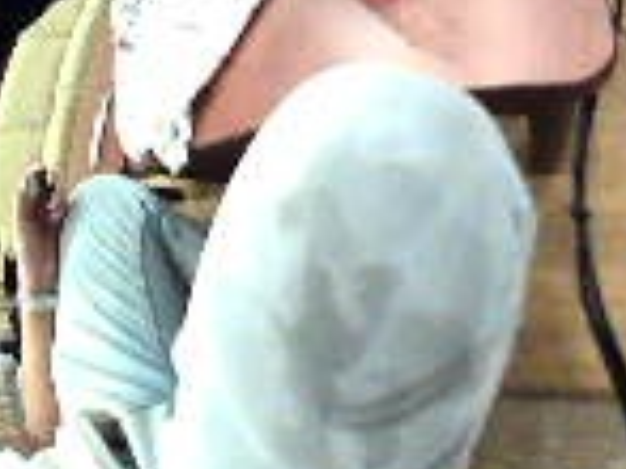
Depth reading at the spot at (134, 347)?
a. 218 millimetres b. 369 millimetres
b
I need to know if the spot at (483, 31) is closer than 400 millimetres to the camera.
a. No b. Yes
b
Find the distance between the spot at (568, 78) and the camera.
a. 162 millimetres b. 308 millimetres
a
